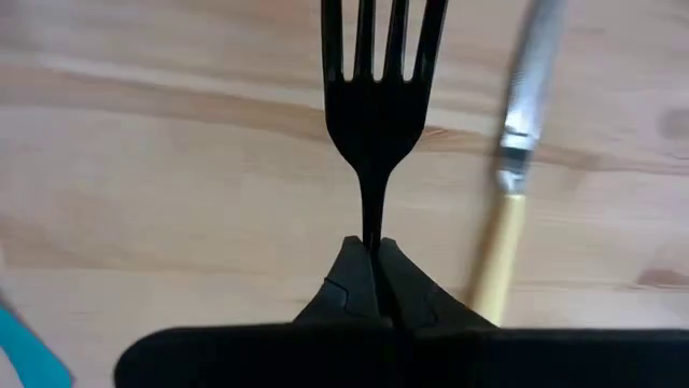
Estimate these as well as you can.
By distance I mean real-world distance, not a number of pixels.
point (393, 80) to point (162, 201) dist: 12.2 centimeters
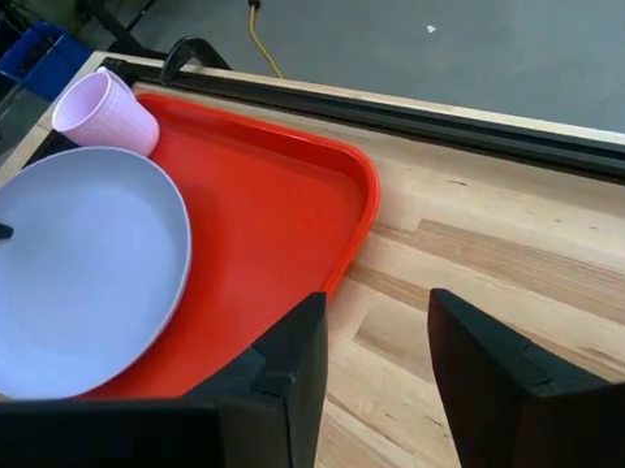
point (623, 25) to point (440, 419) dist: 171.9 centimeters
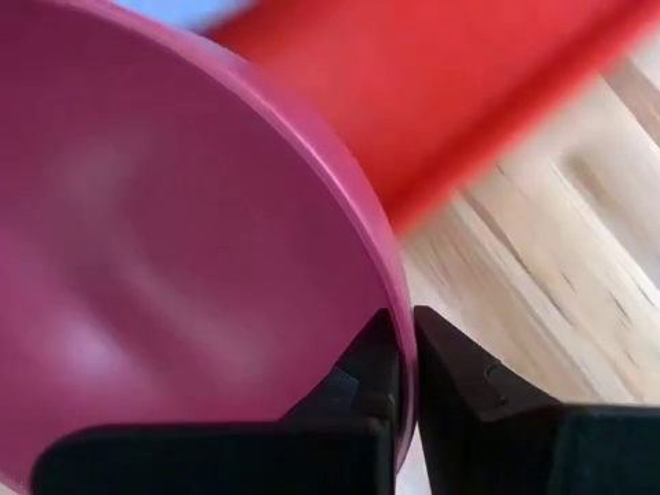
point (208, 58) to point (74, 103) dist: 6.3 centimeters
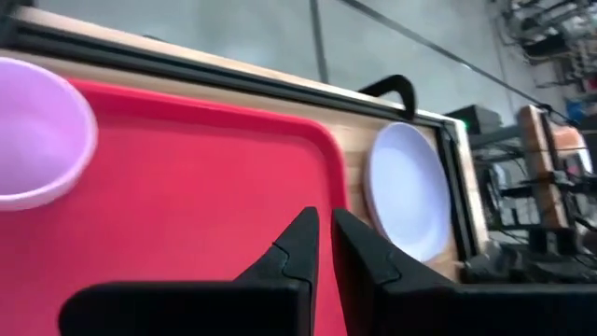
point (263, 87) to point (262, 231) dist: 19.4 centimeters
